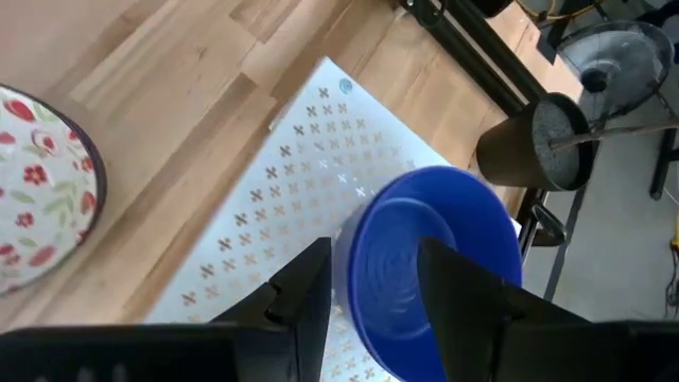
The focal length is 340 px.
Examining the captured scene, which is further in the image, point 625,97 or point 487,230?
point 625,97

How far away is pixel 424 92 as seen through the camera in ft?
1.48

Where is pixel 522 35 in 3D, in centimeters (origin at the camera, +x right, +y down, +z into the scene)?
(29.3, -25.8, 56.3)

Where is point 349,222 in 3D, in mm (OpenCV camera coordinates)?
(3, 20, 221)

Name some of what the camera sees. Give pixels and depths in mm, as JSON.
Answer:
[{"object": "blue bowls", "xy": [403, 246], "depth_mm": 232}]

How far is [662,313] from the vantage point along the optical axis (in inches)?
93.12

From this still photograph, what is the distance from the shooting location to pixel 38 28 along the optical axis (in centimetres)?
27.1

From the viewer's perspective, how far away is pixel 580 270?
6.566ft

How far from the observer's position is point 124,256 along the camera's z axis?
0.28m

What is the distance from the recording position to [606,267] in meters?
2.13

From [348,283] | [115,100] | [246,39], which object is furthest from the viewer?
[246,39]

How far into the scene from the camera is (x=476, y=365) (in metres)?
0.07

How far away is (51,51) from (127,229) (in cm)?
15.5

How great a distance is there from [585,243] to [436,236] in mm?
2300

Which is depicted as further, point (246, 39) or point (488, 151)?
point (488, 151)

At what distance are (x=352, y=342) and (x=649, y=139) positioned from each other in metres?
3.38

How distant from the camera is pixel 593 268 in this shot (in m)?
2.06

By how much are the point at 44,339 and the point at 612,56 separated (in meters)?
2.07
